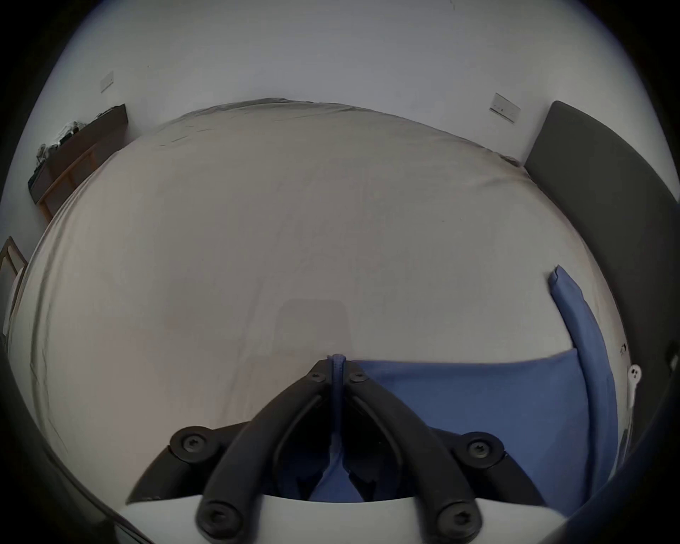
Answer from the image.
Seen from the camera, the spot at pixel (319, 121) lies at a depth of 442 millimetres.
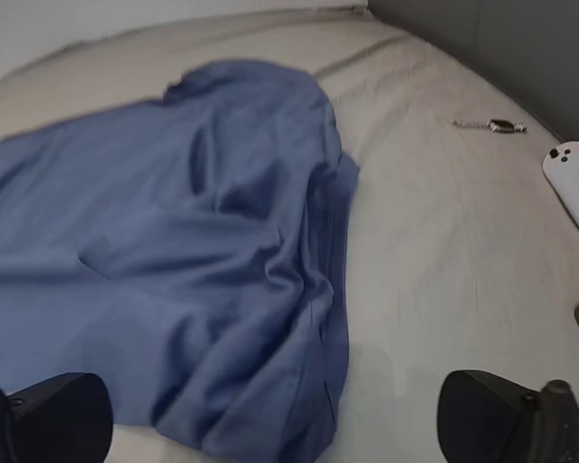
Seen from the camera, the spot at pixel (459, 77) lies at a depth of 472 millimetres.
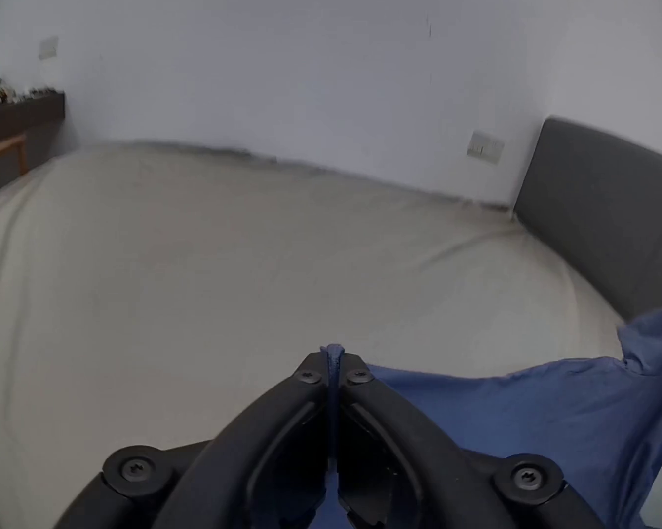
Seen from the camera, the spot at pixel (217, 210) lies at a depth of 628 millimetres.
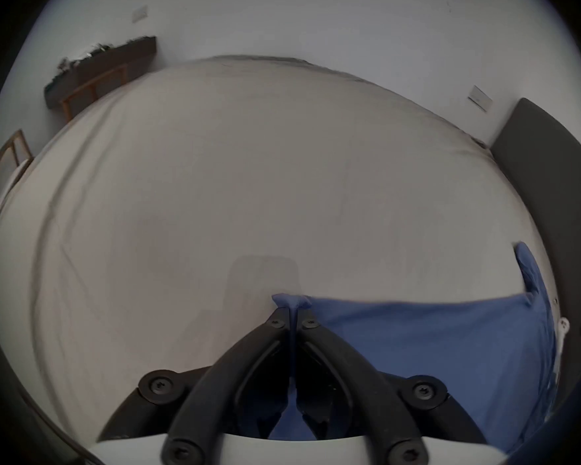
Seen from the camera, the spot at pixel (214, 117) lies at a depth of 255 millimetres.
